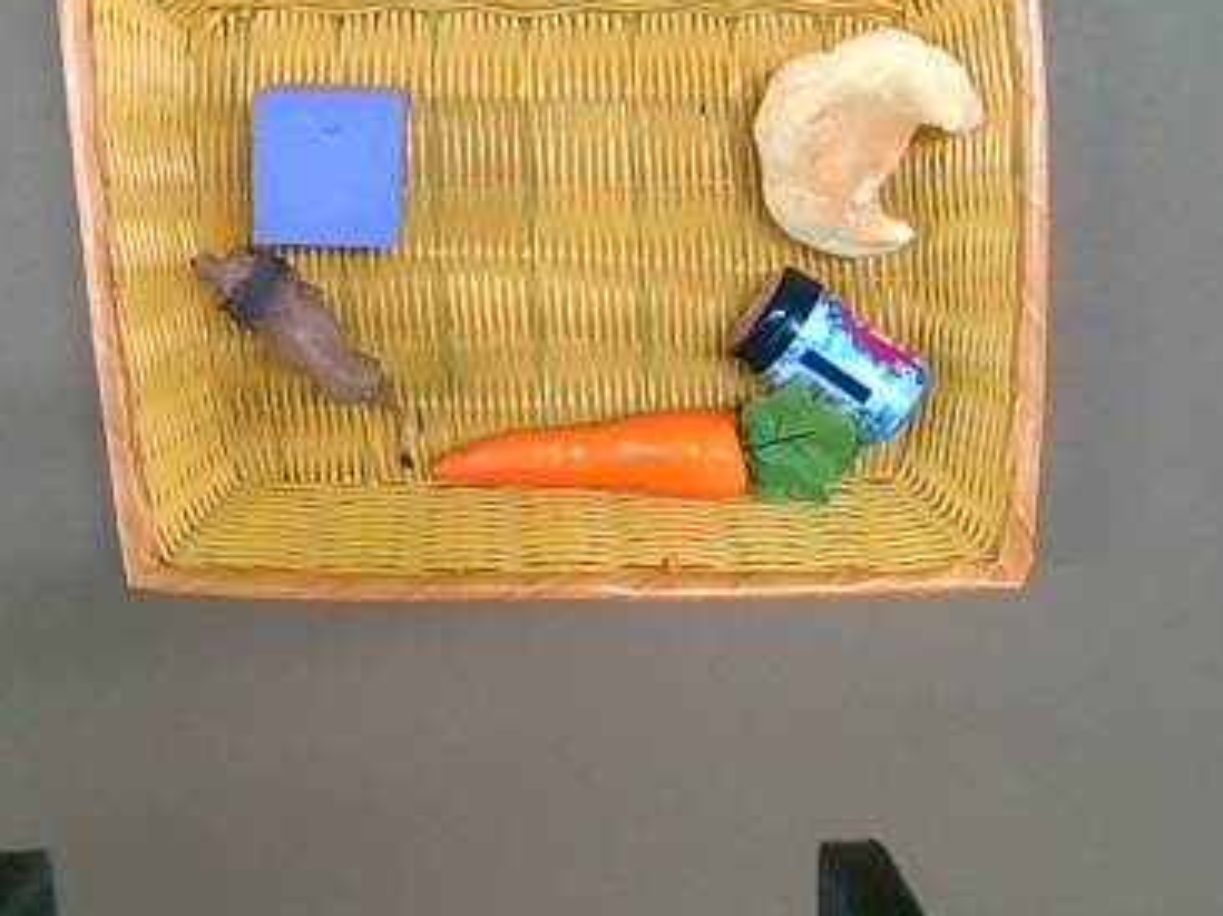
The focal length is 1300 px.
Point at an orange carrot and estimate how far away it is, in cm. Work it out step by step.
Location: (666, 452)
Endpoints: (449, 452), (743, 452)
Size in the image = 743 - 449 = 294 px
Actual size ≈ 13.3 cm
Distance from the camera = focal length · actual size / size in the image = 1300 · 13.3 / 294 = 58.8 cm
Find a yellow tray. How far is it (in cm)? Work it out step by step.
Location: (583, 51)
Endpoints: (86, 259), (1045, 240)
Size in the image = √((1045 - 86)² + (259 - 240)²) = 959 px
Actual size ≈ 39.4 cm
Distance from the camera = focal length · actual size / size in the image = 1300 · 39.4 / 959 = 53.4 cm
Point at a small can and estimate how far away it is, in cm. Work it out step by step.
Location: (800, 335)
Endpoints: (752, 301), (906, 413)
Size in the image = √((906 - 752)² + (413 - 301)²) = 190 px
Actual size ≈ 8.2 cm
Distance from the camera = focal length · actual size / size in the image = 1300 · 8.2 / 190 = 56.1 cm
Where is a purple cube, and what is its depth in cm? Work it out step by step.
Location: (325, 138)
Endpoints: (325, 246), (329, 89)
Size in the image = √((329 - 325)² + (246 - 89)²) = 157 px
Actual size ≈ 6.4 cm
Distance from the camera = focal length · actual size / size in the image = 1300 · 6.4 / 157 = 53.0 cm
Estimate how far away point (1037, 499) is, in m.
0.55
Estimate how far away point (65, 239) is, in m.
0.60
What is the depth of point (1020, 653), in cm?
61.5
